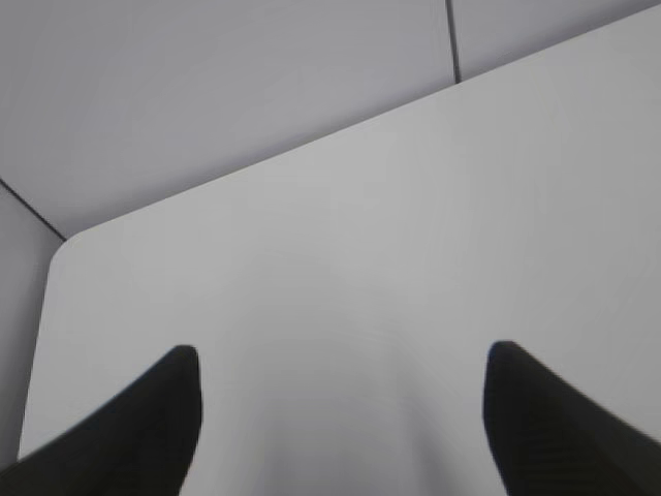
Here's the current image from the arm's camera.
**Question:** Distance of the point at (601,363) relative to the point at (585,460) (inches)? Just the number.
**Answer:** 8.7

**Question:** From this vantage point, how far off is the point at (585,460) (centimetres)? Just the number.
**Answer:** 7.6

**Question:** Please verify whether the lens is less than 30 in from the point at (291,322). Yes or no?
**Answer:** yes

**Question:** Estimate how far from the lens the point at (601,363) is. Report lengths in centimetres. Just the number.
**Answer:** 26.9

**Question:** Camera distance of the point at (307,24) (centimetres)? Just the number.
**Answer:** 43.1

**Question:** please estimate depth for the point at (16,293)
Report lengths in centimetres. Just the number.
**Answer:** 41.9

